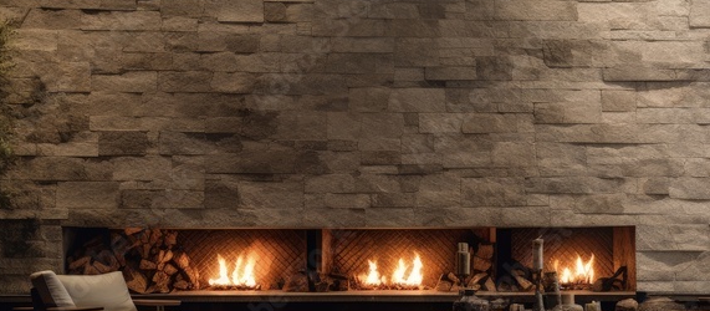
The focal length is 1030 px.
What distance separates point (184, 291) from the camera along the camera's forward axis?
27.3ft

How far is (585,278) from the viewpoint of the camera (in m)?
8.44

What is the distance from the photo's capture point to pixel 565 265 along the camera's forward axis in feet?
27.9

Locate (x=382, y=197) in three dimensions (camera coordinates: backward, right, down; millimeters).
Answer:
(-8141, 218, 329)

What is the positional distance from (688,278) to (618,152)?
3.74 ft

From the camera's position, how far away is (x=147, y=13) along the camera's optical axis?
8.25 m

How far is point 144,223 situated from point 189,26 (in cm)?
159

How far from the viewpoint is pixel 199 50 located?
8.22 m

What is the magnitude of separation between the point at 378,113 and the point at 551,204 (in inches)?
61.0

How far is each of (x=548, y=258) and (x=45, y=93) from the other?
14.0 ft

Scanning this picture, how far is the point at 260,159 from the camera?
8.18 meters

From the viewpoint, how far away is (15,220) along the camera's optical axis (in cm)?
823

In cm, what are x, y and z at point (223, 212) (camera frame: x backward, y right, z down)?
(-818, -104, 45)

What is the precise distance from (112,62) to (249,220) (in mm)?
1655

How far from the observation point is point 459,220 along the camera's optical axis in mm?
8133

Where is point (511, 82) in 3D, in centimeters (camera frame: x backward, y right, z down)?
(-816, 125, -58)

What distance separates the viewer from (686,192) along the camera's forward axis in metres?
8.11

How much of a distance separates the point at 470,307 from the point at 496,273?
1.97 m
